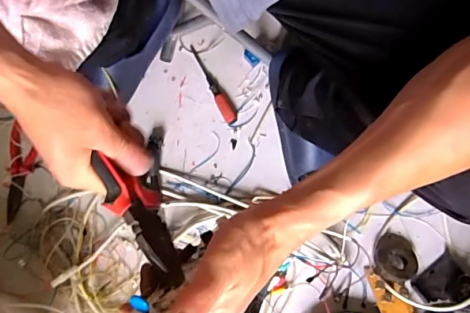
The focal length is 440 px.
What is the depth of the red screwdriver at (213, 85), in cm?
81.0
